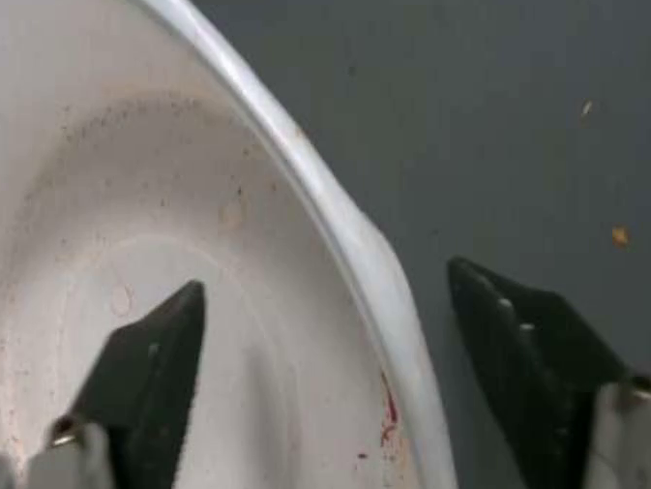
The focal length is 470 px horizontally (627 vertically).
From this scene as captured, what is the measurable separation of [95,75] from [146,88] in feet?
0.061

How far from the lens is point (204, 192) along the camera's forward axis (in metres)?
0.173

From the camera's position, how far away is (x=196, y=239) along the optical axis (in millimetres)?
177

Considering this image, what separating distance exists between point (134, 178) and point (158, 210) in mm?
13

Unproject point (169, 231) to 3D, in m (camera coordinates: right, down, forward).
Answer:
(-0.060, -0.003, 0.178)

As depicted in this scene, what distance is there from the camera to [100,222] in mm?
181

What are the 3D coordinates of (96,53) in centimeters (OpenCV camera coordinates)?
(-7.8, -4.9, 15.6)

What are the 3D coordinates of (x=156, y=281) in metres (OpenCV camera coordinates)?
(-0.066, 0.011, 0.179)

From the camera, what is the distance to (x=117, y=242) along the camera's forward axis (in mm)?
181

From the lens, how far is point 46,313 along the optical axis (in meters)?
0.186

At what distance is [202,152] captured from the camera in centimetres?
16.9

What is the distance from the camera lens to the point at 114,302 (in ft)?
0.596

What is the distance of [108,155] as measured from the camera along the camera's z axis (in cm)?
17.5

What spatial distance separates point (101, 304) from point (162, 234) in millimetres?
35

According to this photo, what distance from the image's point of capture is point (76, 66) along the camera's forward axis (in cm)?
16.0
